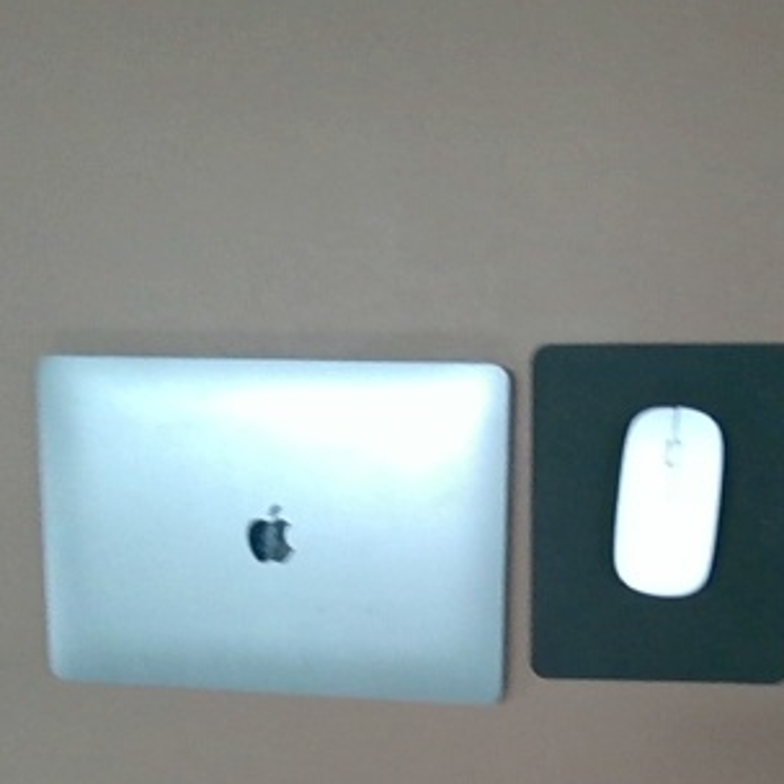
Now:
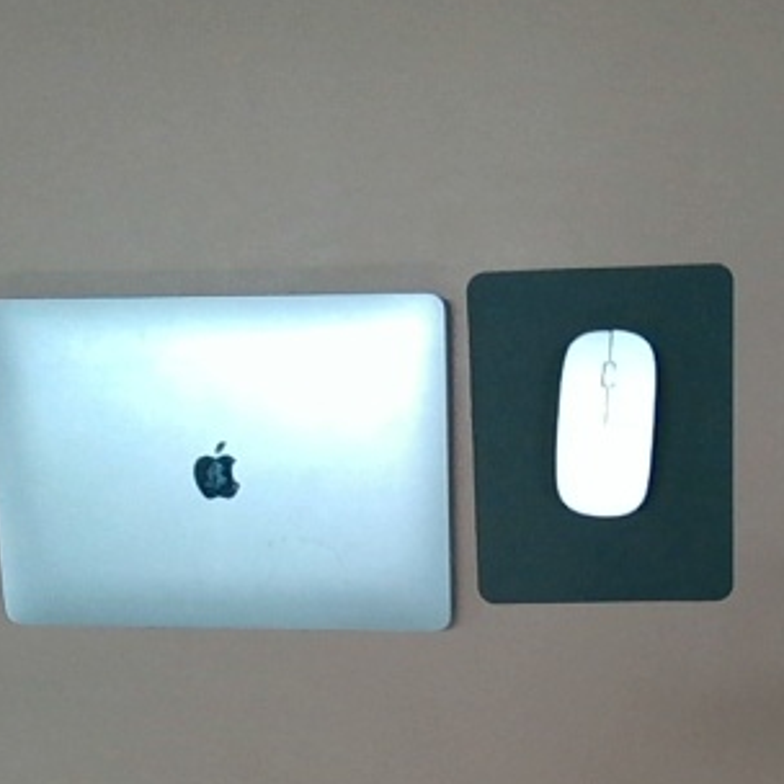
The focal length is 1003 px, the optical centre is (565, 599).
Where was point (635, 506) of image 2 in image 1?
[695, 586]
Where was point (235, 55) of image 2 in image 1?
[308, 122]
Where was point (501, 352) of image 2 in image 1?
[563, 424]
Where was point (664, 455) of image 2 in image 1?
[727, 535]
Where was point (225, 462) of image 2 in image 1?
[279, 527]
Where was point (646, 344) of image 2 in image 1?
[711, 422]
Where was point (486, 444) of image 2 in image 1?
[544, 517]
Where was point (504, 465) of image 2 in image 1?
[561, 539]
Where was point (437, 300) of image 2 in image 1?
[500, 371]
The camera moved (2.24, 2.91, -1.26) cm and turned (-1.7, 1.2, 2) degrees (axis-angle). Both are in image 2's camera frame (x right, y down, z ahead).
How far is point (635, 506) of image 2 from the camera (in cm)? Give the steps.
Match in image 1: (695, 586)
Lens distortion: small
Corrected for the turn = (695, 586) rotated by (1.7, -1.2, -2) degrees = (673, 552)
Shift in y = 552 − 506 = 46 px
Pixels from centre = 552 − 599 = -47 px
Depth = (focal length × move down − pixels from centre × move ahead) / shift = (1003 × 2.91 − (-47) × (-1.26)) / 46 = (2918.73 − 59.22) / 46 = 2859.51 / 46 = 62.2 cm
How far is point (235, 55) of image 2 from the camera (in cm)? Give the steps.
Match in image 1: (308, 122)
Lens distortion: small
Corrected for the turn = (308, 122) rotated by (1.7, -1.2, -2) degrees = (264, 92)
Shift in y = 92 − 55 = 37 px
Pixels from centre = 92 − 599 = -507 px
Depth = (focal length × move down − pixels from centre × move ahead) / shift = (1003 × 2.91 − (-507) × (-1.26)) / 37 = (2918.73 − 638.82) / 37 = 2279.91 / 37 = 61.6 cm
